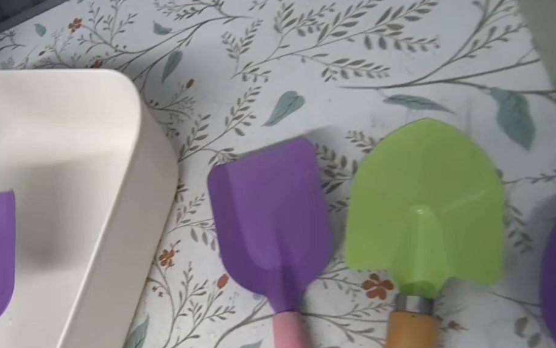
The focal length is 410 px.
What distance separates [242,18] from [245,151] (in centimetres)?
11.8

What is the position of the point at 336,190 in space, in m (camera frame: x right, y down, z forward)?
(0.034, 0.011, 0.280)

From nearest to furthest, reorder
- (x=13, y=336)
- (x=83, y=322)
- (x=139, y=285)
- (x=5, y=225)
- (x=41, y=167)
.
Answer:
(x=83, y=322) → (x=5, y=225) → (x=139, y=285) → (x=13, y=336) → (x=41, y=167)

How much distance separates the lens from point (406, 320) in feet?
0.71

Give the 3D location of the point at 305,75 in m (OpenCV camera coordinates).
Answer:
(0.015, -0.064, 0.324)

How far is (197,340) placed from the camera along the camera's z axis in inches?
10.05

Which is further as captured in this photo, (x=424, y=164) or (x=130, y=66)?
(x=130, y=66)

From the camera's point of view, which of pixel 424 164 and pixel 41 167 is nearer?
pixel 424 164

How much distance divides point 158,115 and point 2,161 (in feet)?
0.60

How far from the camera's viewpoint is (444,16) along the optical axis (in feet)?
1.03

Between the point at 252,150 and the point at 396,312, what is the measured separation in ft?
0.47

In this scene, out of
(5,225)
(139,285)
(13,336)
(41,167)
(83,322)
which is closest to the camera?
(83,322)

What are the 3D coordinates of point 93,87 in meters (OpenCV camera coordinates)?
(-0.138, -0.062, 0.294)

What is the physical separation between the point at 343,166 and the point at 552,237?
0.356ft

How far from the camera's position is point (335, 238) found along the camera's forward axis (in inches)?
10.51

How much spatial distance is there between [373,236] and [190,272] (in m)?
0.12

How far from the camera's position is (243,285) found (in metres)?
0.26

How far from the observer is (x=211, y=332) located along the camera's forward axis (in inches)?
10.05

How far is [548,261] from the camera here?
0.707 feet

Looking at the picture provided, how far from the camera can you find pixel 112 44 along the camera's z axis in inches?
15.78

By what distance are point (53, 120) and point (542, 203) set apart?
368 millimetres

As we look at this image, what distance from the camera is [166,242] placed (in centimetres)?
29.2

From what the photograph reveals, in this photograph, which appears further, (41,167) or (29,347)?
(41,167)
